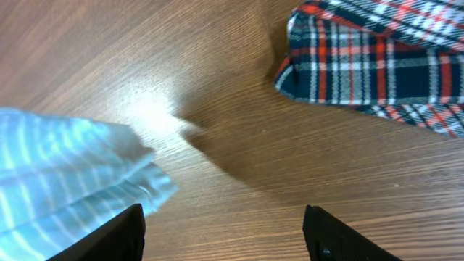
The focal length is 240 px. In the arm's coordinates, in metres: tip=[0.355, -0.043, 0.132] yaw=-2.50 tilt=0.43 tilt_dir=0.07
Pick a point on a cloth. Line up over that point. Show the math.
Cloth: at (374, 61)
Going straight down, the gripper lands at: (284, 139)
Error right in the picture ≈ 0.062 m
Error up in the picture ≈ 0.068 m
Picture right, in the arm's axes = (cos(yaw), sin(yaw)) = (cos(-2.50), sin(-2.50)) = (-0.801, -0.598)
Picture up, in the arm's axes = (-sin(yaw), cos(yaw)) = (0.598, -0.801)
Move = error right × picture right + error up × picture up = 0.062 × (-0.801, -0.598) + 0.068 × (0.598, -0.801) = (-0.009, -0.092) m
Target = tip + move = (0.355, -0.043) + (-0.009, -0.092) = (0.346, -0.135) m
Length of the move = √((-0.009)² + (-0.092)²) = 0.092 m
Already lined up (within 0.02 m)? 0.092 ≥ 0.02, so no
